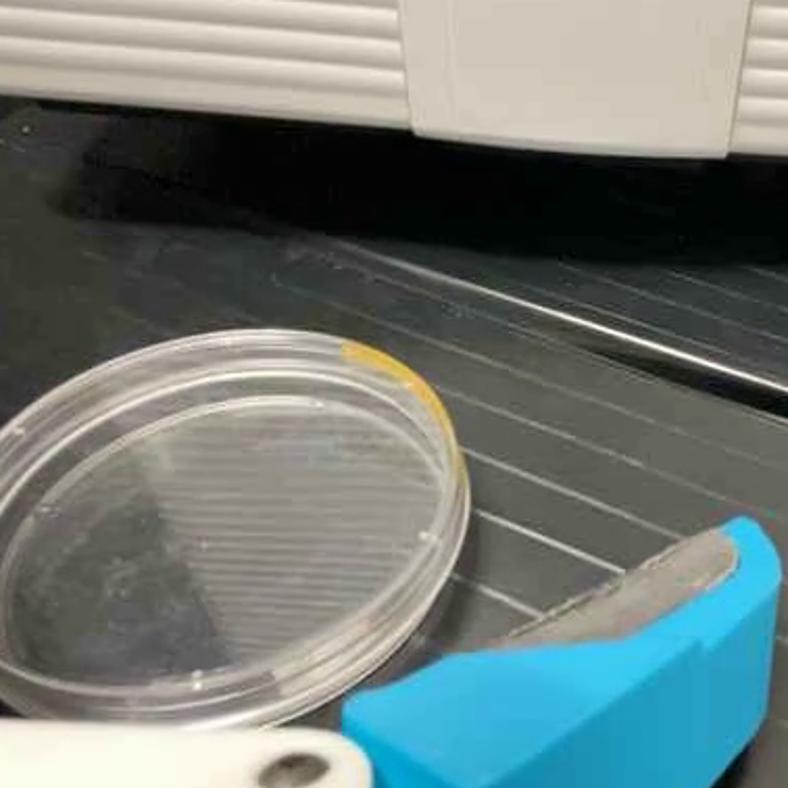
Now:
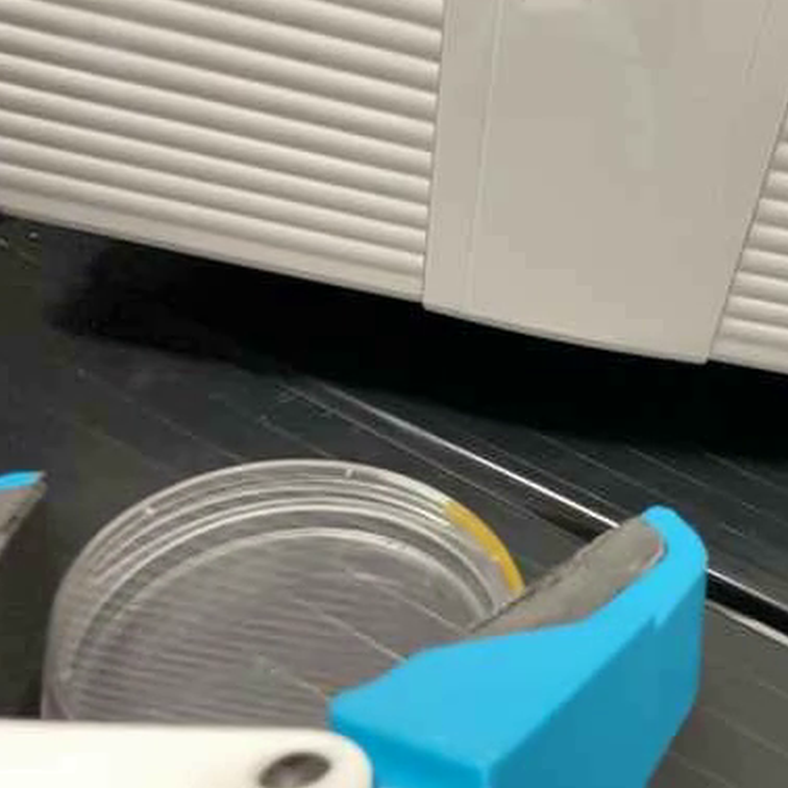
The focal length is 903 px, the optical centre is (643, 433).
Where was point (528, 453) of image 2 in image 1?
[551, 284]
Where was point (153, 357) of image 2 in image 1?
[156, 231]
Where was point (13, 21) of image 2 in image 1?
out of view
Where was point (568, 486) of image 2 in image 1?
[595, 311]
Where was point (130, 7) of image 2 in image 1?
out of view
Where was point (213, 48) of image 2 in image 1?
out of view
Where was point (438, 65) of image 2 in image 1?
out of view
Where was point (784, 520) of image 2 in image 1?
out of view
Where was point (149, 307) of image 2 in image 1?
[148, 185]
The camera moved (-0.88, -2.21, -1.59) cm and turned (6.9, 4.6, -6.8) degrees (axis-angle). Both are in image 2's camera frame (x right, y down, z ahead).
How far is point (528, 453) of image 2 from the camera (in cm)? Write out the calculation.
In image 1: (551, 284)
Lens distortion: small
Corrected for the turn = (551, 284) rotated by (-6.9, -4.6, 6.8) degrees = (491, 379)
Disparity in y = 379 − 453 = -74 px
Pixels from centre = 379 − 433 = -54 px
Depth = (focal length × move down − pixels from centre × move ahead) / disparity = (903 × (-2.21) − (-54) × (-1.59)) / (-74) = (-1995.63 − 85.86) / (-74) = -2081.49 / (-74) = 28.1 cm
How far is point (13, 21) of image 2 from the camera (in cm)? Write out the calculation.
In image 1: out of view, so can't triangulate
Depth ≈ 22.7 cm
